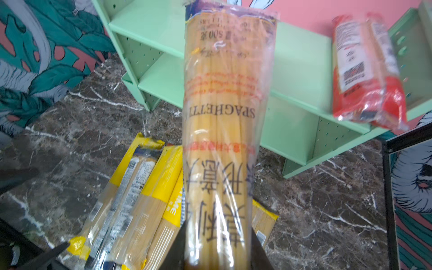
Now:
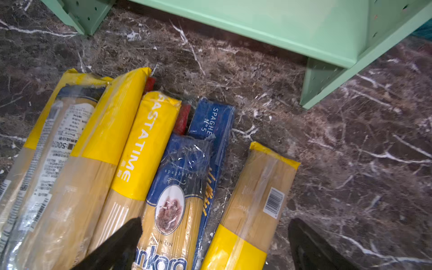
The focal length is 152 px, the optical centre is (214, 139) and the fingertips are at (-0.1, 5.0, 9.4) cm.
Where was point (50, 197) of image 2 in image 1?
[131, 218]
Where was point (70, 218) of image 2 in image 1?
[145, 232]
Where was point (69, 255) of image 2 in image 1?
[141, 254]
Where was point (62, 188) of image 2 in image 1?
[140, 213]
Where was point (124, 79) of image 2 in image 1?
[176, 150]
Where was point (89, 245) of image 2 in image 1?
[148, 250]
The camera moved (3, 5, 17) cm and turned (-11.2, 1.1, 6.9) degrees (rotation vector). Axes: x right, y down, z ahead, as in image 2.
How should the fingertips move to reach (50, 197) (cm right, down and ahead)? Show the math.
Match in image 1: (131, 218)
Lens distortion: small
Without the rotation = (131, 218) rotated by (11.2, -1.1, -6.9) degrees = (142, 193)
Shift in x = 142 - 50 = 92 px
Pixels from centre = 142 - 214 = -72 px
Depth = (focal length * move right - pixels from centre * move ahead) / shift = (152 * 3 - (-72) * 17) / 92 = (456 - (-1224)) / 92 = 1680 / 92 = 18.3 cm
Right of the camera ≈ -19.9 cm
Down from the camera ≈ 6.5 cm
From the fingertips = (right, down, depth) - fingertips = (-19.9, 6.5, 18.3) - (-0.1, 5.0, 9.4) = (-19.8, 1.5, 8.9) cm
Between the fingers? no
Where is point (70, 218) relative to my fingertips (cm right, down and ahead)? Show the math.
Match in image 1: (145, 232)
Lens distortion: small
Without the rotation = (145, 232) rotated by (11.2, -1.1, -6.9) degrees = (157, 203)
Shift in x = 157 - 70 = 87 px
Pixels from centre = 157 - 214 = -57 px
Depth = (focal length * move right - pixels from centre * move ahead) / shift = (152 * 3 - (-57) * 17) / 87 = (456 - (-969)) / 87 = 1425 / 87 = 16.4 cm
Right of the camera ≈ -15.6 cm
Down from the camera ≈ 7.9 cm
From the fingertips = (right, down, depth) - fingertips = (-15.6, 7.9, 16.4) - (-0.1, 5.0, 9.4) = (-15.5, 2.9, 7.0) cm
Between the fingers? no
